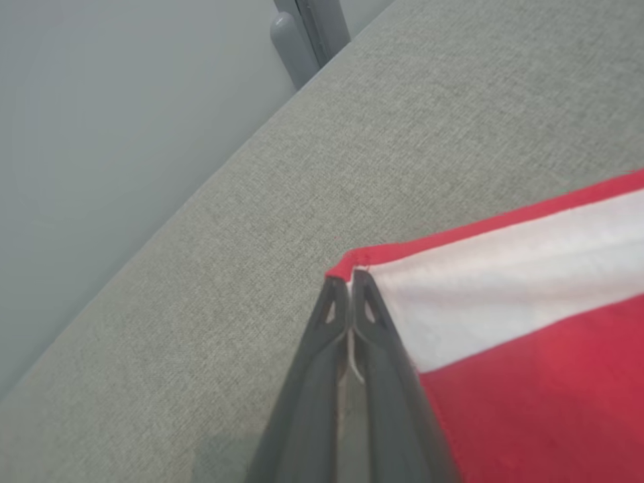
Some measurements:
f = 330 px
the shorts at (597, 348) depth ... 8.7 cm
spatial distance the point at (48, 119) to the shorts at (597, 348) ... 40.2 cm
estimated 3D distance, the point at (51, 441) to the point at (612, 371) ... 22.6 cm
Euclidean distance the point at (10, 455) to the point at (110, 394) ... 6.7 cm
